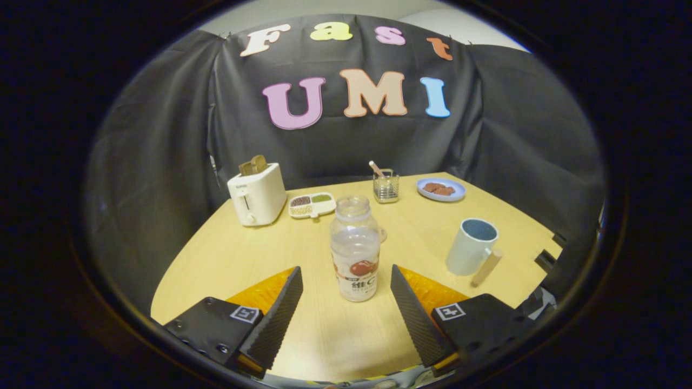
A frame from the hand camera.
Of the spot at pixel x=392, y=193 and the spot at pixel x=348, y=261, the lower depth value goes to the spot at pixel x=348, y=261.
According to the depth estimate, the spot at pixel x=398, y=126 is 81.1 centimetres from the camera.
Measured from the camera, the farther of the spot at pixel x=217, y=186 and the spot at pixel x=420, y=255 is the spot at pixel x=217, y=186.
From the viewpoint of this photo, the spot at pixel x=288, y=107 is 69.1 centimetres away.
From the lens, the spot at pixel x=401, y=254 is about 33.7 centimetres away.
